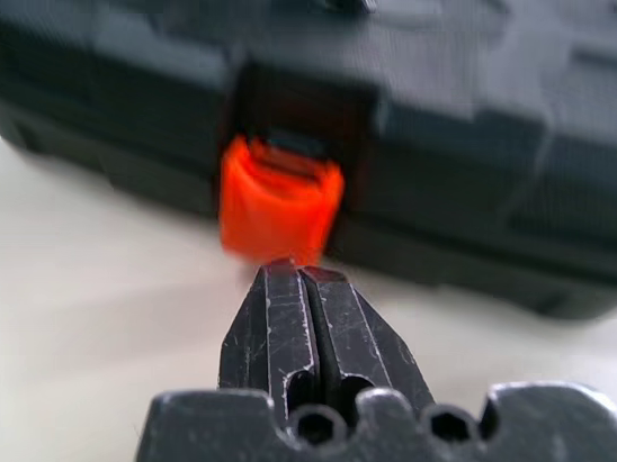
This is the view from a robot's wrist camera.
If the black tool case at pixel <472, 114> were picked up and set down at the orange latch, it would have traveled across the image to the left.
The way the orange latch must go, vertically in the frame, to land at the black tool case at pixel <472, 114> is up.
